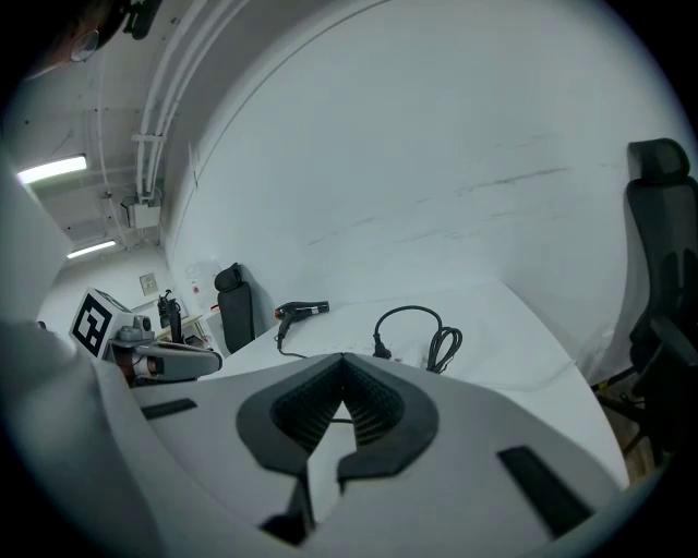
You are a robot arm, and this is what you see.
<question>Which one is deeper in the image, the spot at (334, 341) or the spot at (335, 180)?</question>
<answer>The spot at (335, 180)</answer>
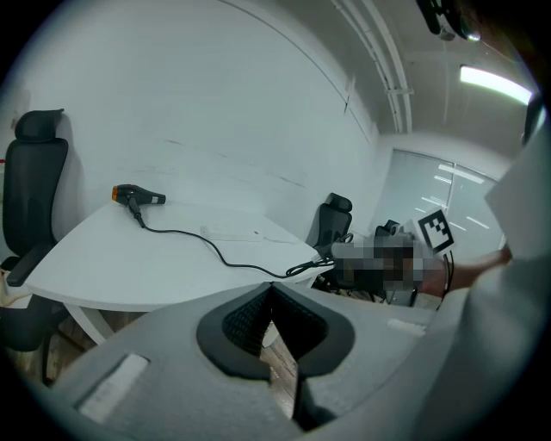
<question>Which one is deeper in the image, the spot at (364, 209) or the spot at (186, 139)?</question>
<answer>The spot at (364, 209)</answer>
